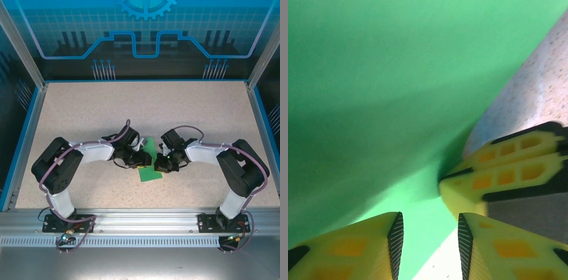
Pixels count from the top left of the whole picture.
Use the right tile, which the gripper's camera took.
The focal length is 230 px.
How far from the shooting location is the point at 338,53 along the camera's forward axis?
0.249 ft

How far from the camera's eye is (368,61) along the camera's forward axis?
0.084 metres

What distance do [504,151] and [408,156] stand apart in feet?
0.174

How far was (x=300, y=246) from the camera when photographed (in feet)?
0.203

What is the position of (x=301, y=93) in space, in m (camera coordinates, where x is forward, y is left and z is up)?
(0.072, 0.041, 0.015)

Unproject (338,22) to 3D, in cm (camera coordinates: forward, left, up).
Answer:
(7.3, 2.9, 3.8)

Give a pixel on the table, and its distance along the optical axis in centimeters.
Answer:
(550,81), 19.1 centimeters

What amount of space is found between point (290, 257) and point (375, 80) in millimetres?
63

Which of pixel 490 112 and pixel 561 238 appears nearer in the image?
pixel 561 238

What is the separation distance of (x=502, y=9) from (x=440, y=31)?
0.047 m

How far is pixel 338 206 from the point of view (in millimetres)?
92

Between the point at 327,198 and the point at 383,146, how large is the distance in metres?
0.030

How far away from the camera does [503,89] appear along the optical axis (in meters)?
0.147

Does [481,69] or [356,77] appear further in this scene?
[481,69]

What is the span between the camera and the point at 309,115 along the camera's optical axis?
7.5 cm

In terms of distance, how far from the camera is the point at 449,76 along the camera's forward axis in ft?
0.370

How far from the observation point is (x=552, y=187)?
0.272ft

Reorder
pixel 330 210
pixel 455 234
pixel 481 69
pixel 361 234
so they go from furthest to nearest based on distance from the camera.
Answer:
1. pixel 455 234
2. pixel 481 69
3. pixel 330 210
4. pixel 361 234
